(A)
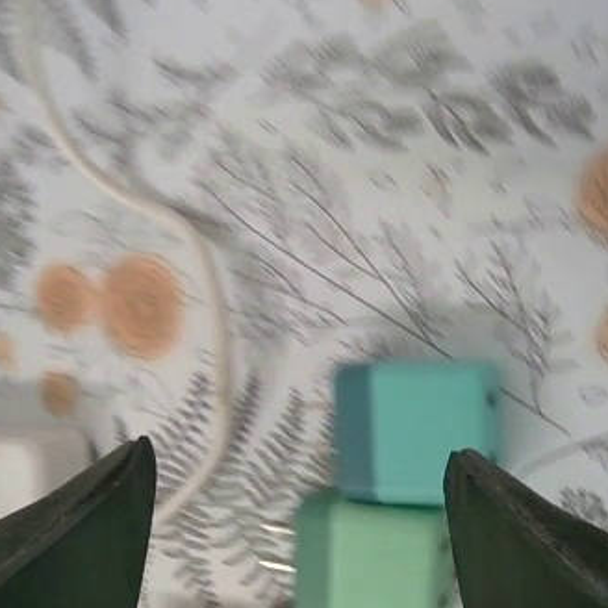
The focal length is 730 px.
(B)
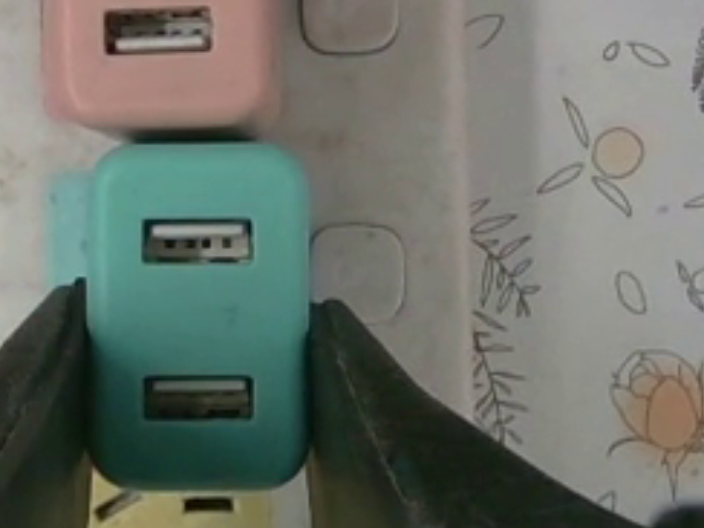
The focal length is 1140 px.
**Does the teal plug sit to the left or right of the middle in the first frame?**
right

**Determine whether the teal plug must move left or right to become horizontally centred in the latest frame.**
right

